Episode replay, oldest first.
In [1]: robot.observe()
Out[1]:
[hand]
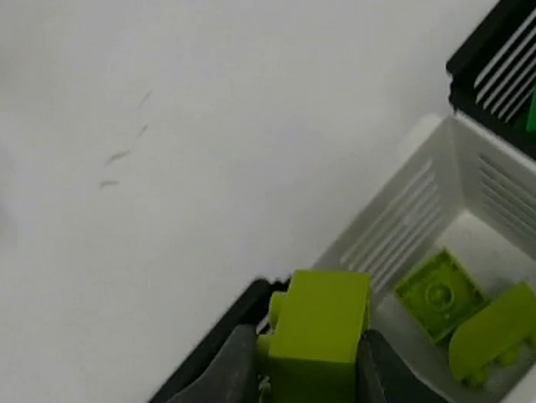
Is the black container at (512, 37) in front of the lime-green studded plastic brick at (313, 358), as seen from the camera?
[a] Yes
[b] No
[b] No
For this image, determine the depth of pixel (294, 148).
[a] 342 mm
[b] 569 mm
[a] 342 mm
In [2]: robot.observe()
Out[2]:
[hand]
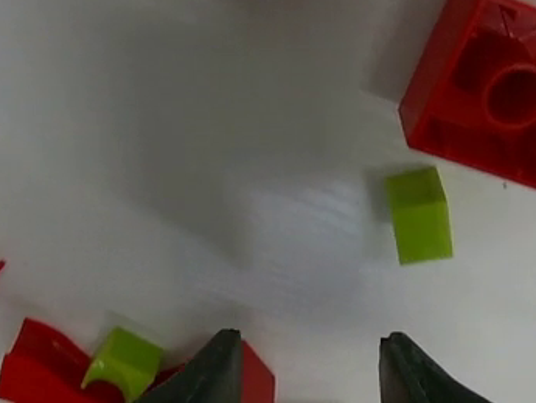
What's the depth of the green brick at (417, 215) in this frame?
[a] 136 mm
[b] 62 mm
[a] 136 mm
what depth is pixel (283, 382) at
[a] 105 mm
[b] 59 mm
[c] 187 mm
[c] 187 mm
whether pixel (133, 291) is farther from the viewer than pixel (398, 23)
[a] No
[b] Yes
[b] Yes
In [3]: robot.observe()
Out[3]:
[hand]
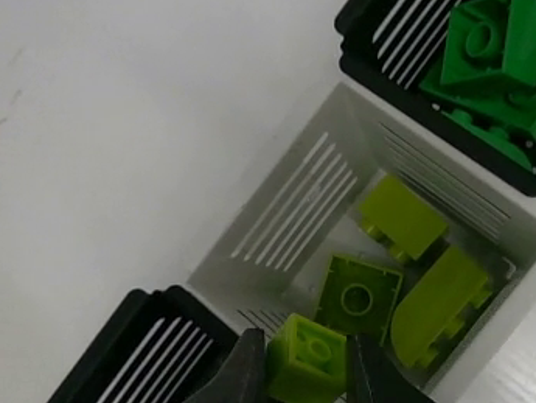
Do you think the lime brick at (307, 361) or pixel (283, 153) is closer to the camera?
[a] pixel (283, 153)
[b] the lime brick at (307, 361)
[b] the lime brick at (307, 361)
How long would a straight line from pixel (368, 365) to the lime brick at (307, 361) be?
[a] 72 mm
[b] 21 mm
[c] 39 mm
[b] 21 mm
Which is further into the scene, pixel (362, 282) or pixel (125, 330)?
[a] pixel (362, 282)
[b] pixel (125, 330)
[a] pixel (362, 282)
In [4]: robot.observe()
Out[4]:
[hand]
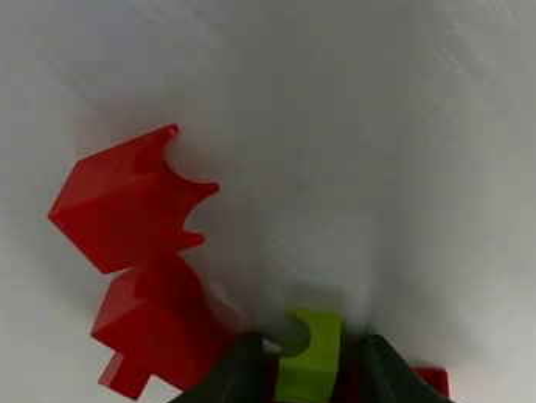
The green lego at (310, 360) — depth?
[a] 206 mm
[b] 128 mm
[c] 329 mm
[b] 128 mm
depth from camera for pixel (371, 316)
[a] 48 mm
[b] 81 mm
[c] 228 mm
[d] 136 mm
[d] 136 mm
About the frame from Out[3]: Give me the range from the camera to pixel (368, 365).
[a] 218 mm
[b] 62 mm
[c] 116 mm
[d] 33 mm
[c] 116 mm
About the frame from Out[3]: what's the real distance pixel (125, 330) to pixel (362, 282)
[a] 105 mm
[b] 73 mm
[a] 105 mm
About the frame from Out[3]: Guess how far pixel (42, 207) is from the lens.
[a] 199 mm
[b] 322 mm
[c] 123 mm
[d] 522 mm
[b] 322 mm
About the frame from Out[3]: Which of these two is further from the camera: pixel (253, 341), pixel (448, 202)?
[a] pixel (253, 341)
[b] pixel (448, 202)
[b] pixel (448, 202)
